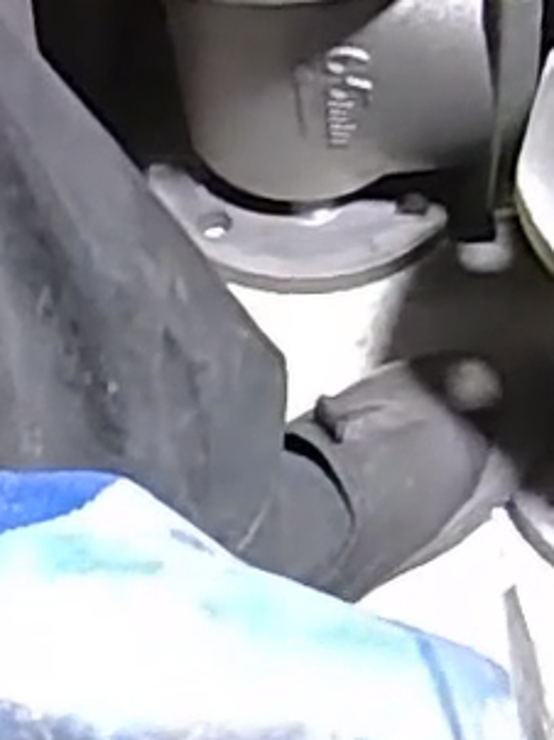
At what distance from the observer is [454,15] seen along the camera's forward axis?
635 mm

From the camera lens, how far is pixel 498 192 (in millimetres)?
693

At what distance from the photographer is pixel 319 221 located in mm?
748

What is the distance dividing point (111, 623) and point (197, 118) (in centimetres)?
51.0

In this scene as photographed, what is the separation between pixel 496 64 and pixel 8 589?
49.1 centimetres

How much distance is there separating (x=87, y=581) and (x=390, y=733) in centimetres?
4.6

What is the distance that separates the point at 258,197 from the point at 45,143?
0.352 metres

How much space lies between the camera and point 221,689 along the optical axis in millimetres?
190

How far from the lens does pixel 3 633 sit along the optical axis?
18.8 centimetres

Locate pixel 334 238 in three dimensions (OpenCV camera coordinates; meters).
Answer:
(0.030, -0.066, 0.745)

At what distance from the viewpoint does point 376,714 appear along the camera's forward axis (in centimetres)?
19.4

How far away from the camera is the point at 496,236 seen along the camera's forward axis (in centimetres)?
73.9

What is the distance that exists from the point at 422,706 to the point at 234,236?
1.858 feet

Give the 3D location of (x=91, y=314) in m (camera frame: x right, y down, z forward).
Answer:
(-0.051, -0.015, 0.418)

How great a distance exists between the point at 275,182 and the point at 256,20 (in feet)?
0.393

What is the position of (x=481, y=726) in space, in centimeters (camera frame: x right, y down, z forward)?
(2.8, 4.9, 19.5)

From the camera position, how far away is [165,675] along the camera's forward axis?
18.9 centimetres

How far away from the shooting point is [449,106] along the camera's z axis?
662 millimetres
